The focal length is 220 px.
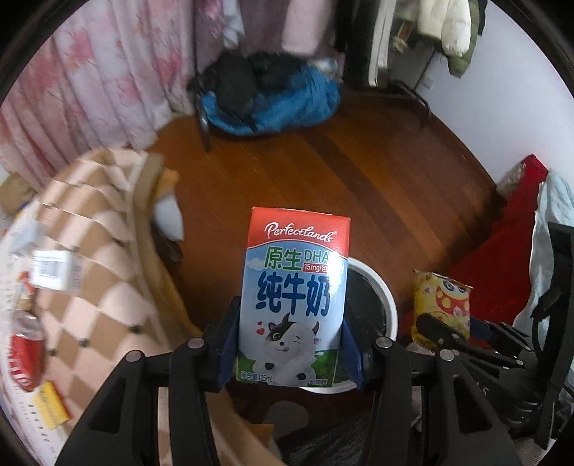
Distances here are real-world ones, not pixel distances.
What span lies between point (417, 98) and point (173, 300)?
172.4cm

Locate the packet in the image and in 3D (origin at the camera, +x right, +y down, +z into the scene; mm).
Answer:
(441, 305), at (125, 51, 145)

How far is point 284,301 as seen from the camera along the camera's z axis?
3.83 inches

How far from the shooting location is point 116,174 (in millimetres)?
285

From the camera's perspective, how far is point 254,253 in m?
0.10

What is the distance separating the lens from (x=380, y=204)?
81.2cm

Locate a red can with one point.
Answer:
(25, 353)

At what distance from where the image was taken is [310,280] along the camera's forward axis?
10.0cm

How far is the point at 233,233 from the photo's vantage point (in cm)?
69.8

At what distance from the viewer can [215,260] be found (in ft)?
2.15

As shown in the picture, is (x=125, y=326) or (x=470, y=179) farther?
(x=470, y=179)

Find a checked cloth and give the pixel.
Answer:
(90, 272)

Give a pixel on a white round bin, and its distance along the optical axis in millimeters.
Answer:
(386, 298), 384 millimeters

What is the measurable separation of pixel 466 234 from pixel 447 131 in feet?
2.88

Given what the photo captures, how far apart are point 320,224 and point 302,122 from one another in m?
0.88

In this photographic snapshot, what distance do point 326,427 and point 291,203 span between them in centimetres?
75.0

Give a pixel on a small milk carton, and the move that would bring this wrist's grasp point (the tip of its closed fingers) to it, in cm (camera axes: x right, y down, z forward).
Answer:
(294,298), offset (0.3, -1.0, -3.3)

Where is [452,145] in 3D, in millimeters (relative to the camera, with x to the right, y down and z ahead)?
(1164, -699, 1147)

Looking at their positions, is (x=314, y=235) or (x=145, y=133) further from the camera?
(x=145, y=133)

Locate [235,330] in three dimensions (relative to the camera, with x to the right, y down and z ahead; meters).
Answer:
(-0.024, 0.039, 0.092)

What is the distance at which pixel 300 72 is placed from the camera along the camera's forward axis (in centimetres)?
68.3

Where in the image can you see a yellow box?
(52, 405)

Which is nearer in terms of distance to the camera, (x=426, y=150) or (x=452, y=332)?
(x=452, y=332)
